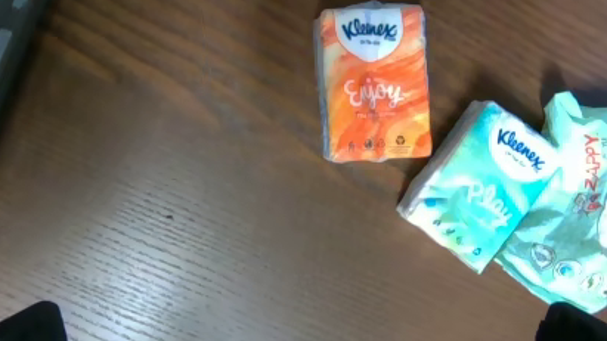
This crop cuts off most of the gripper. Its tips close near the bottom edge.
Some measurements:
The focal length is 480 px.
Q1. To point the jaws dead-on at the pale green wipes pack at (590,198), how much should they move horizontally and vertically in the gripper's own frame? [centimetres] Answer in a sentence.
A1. To center the pale green wipes pack at (590,198) on the tool axis, the gripper moves 15.0 centimetres to the right and 5.2 centimetres down.

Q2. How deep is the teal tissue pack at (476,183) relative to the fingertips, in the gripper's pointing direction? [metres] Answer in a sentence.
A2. Moving straight along its axis, the tool tip reaches the level of the teal tissue pack at (476,183) after 0.140 metres.

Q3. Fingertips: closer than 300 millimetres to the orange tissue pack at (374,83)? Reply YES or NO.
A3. YES

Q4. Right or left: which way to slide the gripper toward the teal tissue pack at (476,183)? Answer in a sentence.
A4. For alignment with the teal tissue pack at (476,183), the direction of travel is right.

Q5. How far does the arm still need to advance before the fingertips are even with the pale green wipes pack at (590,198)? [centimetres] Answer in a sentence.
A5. The forward offset of the pale green wipes pack at (590,198) from the gripper's fingertips along the tool axis is 14.1 centimetres.

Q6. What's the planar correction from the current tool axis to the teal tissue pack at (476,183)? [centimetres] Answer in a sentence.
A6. In the end effector's frame, pointing the fingers straight at the teal tissue pack at (476,183) calls for a shift of 9.0 centimetres to the right and 4.3 centimetres down.

